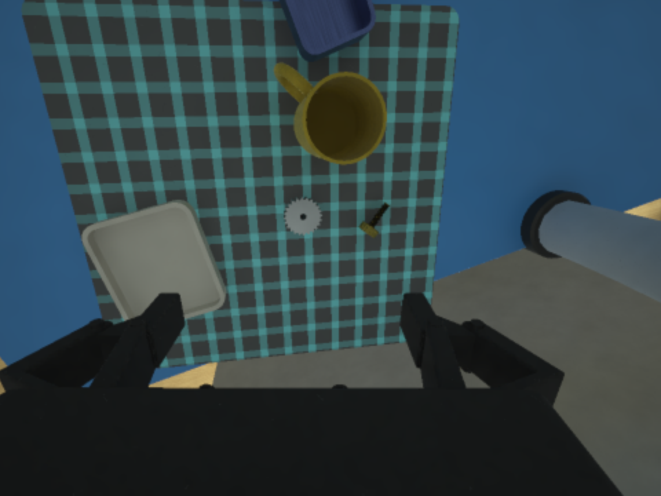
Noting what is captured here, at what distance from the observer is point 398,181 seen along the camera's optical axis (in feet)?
1.320

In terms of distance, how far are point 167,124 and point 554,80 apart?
0.443 meters

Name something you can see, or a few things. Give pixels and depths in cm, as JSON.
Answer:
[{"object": "bolt", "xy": [373, 222], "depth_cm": 39.8}, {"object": "mug", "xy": [336, 115], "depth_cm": 36.1}, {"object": "tray", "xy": [156, 259], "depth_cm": 37.5}, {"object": "gear", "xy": [307, 219], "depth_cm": 38.4}]

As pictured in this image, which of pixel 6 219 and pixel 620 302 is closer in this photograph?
pixel 6 219

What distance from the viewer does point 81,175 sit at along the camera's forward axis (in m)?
0.336

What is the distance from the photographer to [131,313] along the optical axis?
1.268 ft

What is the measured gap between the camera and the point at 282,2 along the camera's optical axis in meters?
0.308

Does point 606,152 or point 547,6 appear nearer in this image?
point 547,6

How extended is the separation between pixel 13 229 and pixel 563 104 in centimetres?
64.8

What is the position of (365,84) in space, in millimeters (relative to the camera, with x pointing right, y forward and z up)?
(28, 274, 135)

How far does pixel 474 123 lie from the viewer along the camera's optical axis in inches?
15.65

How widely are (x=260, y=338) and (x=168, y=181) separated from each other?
0.228 meters

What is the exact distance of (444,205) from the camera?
42.4cm

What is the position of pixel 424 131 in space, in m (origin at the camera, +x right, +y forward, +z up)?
(0.108, 0.389, 0.136)

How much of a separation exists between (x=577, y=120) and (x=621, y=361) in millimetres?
528

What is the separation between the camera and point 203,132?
1.133 ft

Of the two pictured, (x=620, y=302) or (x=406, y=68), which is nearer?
(x=406, y=68)

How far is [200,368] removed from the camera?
4.064ft
